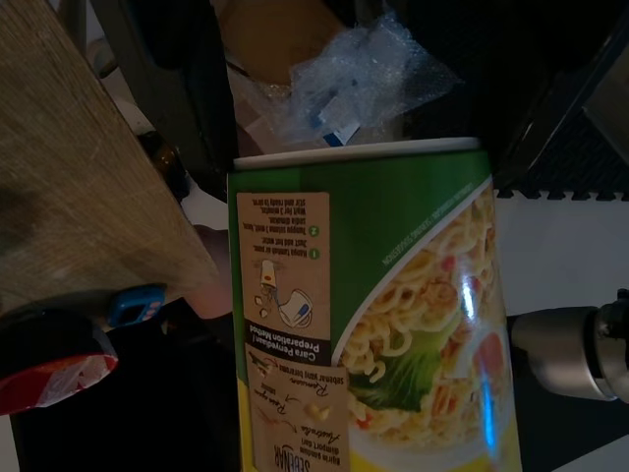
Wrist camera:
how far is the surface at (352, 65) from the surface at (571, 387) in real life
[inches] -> 32.1 inches
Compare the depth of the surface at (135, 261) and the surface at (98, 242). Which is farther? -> The surface at (135, 261)
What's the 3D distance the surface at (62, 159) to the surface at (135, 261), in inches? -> 7.4 inches
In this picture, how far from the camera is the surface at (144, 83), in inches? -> 2.6 inches
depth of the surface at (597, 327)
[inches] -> 11.0 inches
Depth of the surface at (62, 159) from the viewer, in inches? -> 10.1 inches
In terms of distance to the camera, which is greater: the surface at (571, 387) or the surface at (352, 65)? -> The surface at (352, 65)
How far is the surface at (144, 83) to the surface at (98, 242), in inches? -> 13.5 inches
